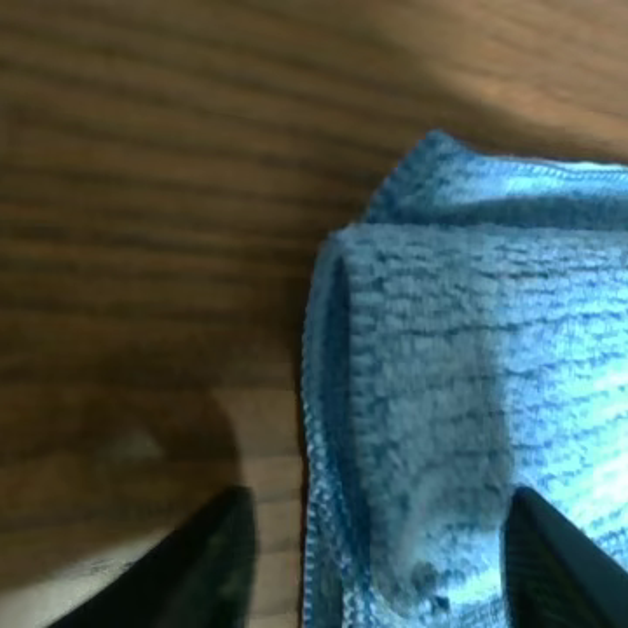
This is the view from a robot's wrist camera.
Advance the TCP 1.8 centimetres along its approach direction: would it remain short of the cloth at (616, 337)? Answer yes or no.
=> Yes
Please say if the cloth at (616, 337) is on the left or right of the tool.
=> right
